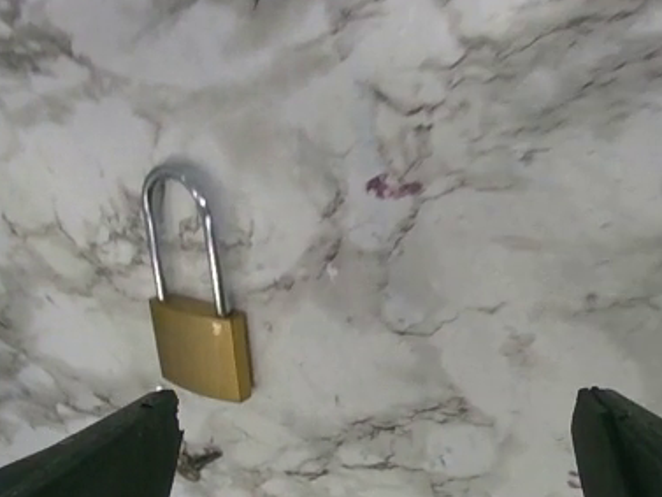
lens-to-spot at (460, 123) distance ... 24 cm
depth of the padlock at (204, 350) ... 34 cm
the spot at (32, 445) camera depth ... 52 cm
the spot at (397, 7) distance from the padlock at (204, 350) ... 18 cm
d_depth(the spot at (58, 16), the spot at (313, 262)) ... 5 cm
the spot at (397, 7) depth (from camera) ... 25 cm
